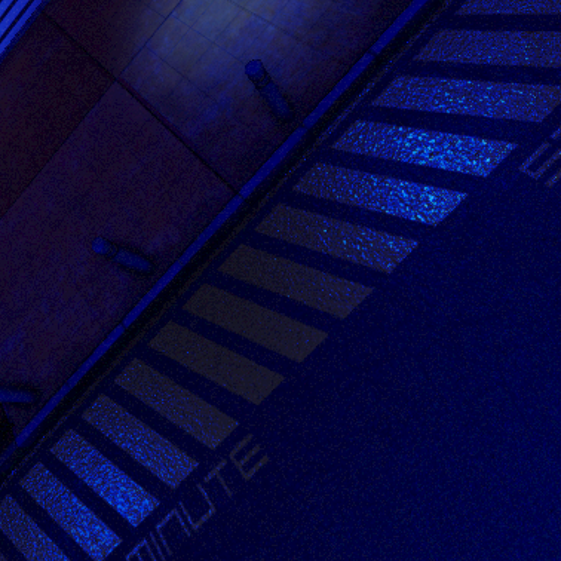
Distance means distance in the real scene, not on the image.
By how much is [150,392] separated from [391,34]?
18.6 ft

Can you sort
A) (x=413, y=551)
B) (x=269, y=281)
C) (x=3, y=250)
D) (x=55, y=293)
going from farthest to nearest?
(x=3, y=250)
(x=55, y=293)
(x=269, y=281)
(x=413, y=551)

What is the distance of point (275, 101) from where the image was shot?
6.05 meters

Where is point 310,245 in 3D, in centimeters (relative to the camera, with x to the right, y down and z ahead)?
(35, -45, 607)

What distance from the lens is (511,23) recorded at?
231 inches

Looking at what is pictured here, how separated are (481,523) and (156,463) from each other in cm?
368

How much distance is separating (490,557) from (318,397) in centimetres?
205

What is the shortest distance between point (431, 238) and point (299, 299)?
1656mm

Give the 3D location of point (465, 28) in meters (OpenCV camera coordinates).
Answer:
(2.23, -3.11, 6.06)

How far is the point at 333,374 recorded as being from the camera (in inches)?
218

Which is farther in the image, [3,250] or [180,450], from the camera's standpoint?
[3,250]

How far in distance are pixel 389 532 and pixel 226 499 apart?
72.0 inches

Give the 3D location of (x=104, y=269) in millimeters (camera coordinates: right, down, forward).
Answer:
(-2742, -176, 7067)

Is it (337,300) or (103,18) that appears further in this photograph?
(103,18)

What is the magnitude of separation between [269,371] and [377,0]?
511 cm

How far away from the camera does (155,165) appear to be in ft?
23.7

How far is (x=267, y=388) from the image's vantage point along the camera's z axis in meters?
5.79

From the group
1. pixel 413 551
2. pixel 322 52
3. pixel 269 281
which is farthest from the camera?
pixel 322 52

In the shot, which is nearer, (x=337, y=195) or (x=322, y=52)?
(x=337, y=195)

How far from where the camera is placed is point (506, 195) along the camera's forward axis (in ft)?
17.6

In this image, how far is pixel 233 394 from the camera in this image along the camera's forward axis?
5.93 metres

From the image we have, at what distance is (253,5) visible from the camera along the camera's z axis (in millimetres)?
7335

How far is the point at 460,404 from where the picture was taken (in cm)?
501
